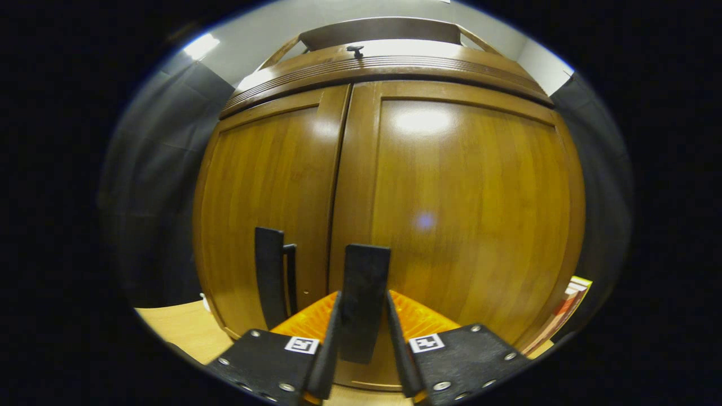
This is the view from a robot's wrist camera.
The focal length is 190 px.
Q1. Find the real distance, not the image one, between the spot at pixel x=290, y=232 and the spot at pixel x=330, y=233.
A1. 4.4cm

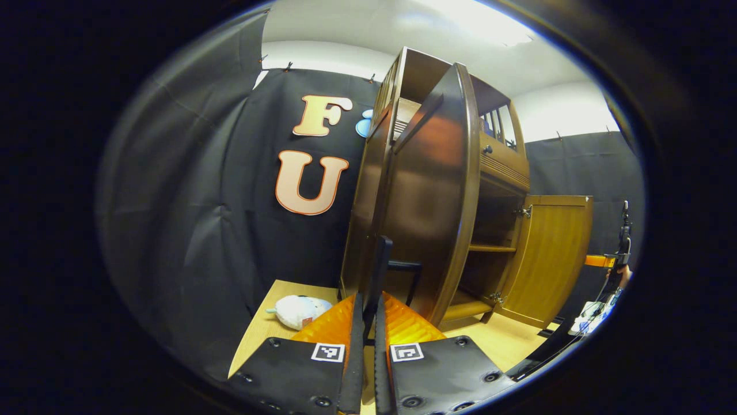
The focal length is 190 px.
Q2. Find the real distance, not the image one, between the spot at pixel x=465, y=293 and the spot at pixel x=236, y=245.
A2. 121.8cm

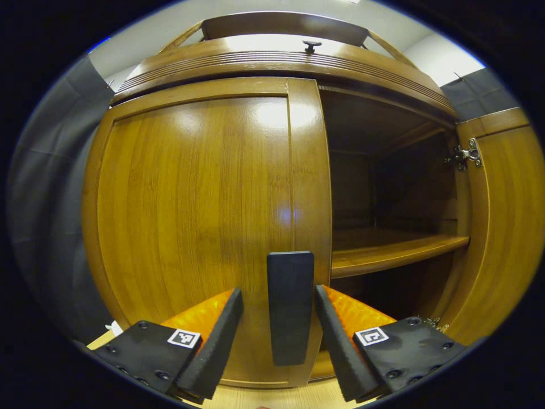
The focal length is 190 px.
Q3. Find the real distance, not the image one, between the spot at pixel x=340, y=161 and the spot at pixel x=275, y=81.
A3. 43.6cm

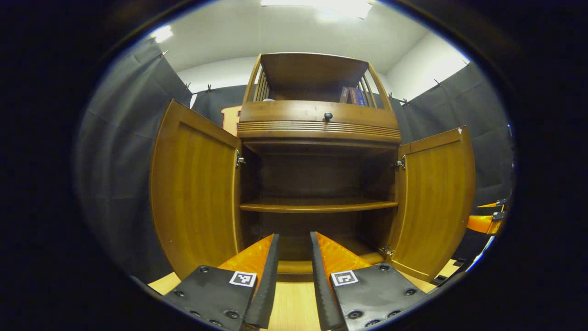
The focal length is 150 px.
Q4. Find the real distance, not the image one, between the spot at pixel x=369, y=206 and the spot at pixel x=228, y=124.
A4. 109.5cm

